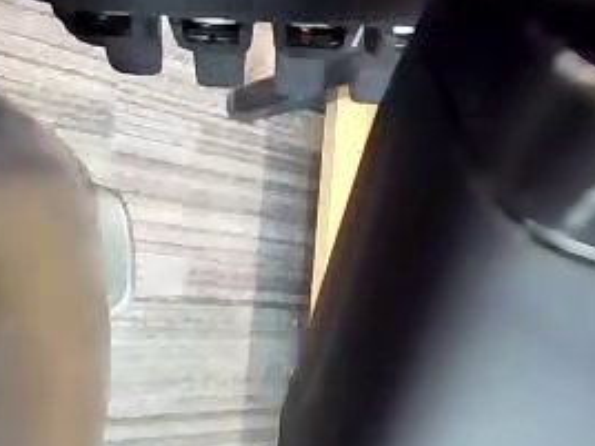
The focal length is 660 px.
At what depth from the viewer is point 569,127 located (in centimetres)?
3.9

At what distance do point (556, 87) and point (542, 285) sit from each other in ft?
0.04

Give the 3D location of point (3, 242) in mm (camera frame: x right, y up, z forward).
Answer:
(-26, -2, 57)

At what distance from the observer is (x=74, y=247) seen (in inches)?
2.65

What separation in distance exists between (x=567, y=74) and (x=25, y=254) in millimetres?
47

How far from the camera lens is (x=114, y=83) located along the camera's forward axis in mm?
505

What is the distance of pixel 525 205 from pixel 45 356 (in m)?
0.05

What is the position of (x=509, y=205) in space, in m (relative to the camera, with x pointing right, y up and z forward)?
(0.013, 0.001, 0.041)

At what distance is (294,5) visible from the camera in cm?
6.3

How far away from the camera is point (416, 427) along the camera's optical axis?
0.156 feet

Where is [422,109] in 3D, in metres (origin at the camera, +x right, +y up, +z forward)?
(0.009, 0.008, 0.046)

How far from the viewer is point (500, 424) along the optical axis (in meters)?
0.04

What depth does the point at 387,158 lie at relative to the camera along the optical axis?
0.05m

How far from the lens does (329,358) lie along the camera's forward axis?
2.07 inches

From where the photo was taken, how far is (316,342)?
0.06m
